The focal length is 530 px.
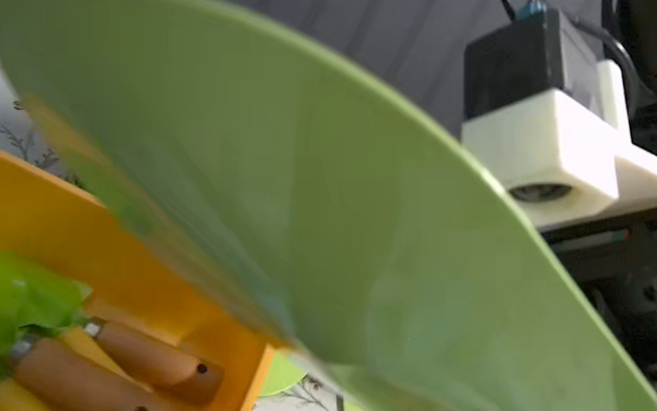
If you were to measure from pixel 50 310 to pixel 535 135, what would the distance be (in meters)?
0.325

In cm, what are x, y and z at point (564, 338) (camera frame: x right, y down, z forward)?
(3.4, 1.8, 7.2)

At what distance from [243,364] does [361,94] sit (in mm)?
343

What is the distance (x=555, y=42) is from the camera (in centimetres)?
12.2

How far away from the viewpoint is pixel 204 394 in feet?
1.243

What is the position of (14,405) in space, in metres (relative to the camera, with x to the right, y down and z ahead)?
(-0.153, 0.092, 0.323)

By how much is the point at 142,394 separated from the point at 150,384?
0.175 feet

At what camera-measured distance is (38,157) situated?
48.8 cm

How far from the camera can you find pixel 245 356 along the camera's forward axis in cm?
38.6

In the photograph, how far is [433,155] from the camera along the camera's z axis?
0.062 m

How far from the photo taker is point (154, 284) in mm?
411

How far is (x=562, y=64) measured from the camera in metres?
0.120

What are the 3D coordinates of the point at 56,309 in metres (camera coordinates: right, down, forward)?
(-0.154, 0.054, 0.364)

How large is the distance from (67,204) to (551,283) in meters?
0.380

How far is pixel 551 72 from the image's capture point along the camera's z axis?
12.0cm

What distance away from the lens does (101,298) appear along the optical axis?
415mm
